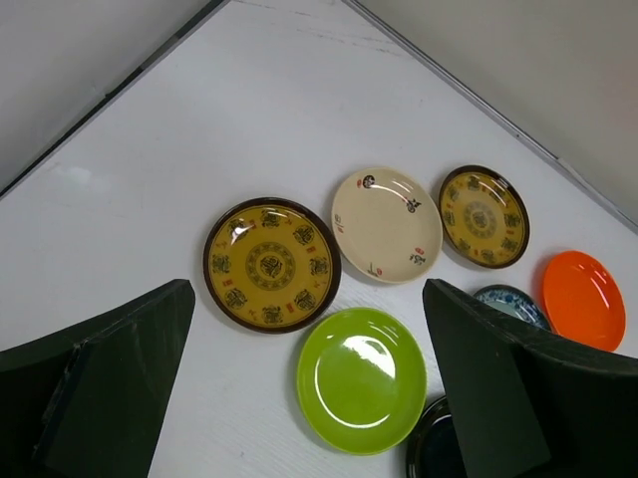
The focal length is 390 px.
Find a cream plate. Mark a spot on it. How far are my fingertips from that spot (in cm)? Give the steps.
Where the fingertips would meet: pixel (306, 287), depth ≈ 14.9 cm
Cream plate: pixel (386, 221), depth ≈ 49.6 cm
Forward = object depth − fingertip depth = 49.6 − 14.9 = 34.7 cm
Right of the fingertips ≈ 8.8 cm
Down from the fingertips ≈ -4.5 cm
Straight-line distance = √(forward² + right² + down²) = √(34.7² + 8.8² + (-4.5)²) = 36.1 cm
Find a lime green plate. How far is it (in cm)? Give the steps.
Position in the image: (362, 380)
Edges: (361, 308), (361, 454)
Span in the image = 454 − 308 = 146 px
Physical span ≈ 15.2 cm
Depth = focal length × physical span ÷ span in the image = 390 × 15.2 ÷ 146 = 40.6 cm
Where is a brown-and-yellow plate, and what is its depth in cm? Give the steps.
Position in the image: (271, 253)
Edges: (203, 264), (340, 264)
Span in the image = 340 − 203 = 137 px
Physical span ≈ 15.1 cm
Depth = focal length × physical span ÷ span in the image = 390 × 15.1 ÷ 137 = 43.0 cm
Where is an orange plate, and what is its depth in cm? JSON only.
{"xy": [581, 293], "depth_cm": 56.4}
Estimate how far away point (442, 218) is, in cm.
51.5
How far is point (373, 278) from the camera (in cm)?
47.0
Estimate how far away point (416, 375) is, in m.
0.45
